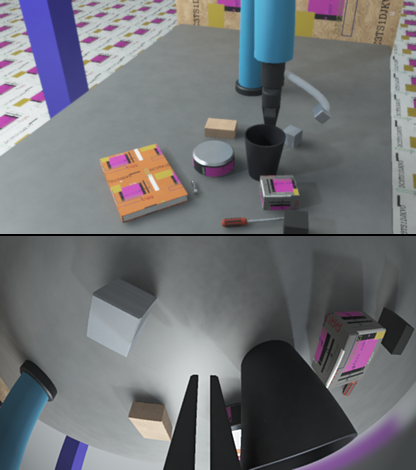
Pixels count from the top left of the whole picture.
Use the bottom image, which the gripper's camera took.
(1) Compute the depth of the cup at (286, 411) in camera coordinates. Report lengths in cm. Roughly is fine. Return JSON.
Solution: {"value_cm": 7}
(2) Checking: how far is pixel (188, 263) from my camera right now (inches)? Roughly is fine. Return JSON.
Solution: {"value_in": 3}
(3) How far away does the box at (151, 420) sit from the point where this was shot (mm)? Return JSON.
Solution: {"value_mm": 164}
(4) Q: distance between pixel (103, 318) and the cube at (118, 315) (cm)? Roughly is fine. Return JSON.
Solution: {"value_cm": 1}
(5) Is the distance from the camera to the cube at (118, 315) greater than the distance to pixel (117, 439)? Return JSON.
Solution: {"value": false}
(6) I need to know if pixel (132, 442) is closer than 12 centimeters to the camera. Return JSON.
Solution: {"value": false}
